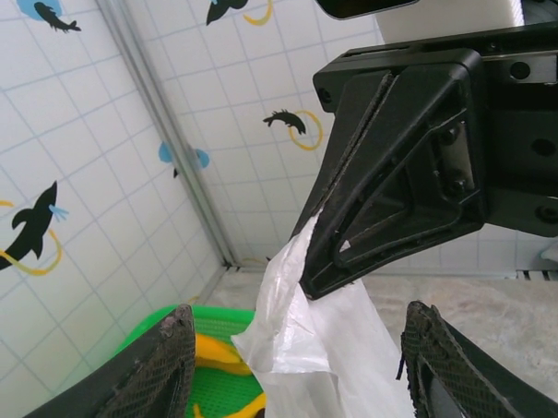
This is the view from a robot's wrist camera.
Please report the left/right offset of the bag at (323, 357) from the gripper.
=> 0.7 centimetres right
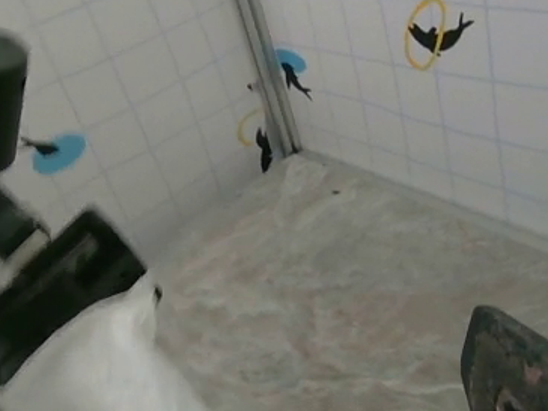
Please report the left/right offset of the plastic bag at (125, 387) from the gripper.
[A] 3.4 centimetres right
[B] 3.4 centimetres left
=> [B] 3.4 centimetres left
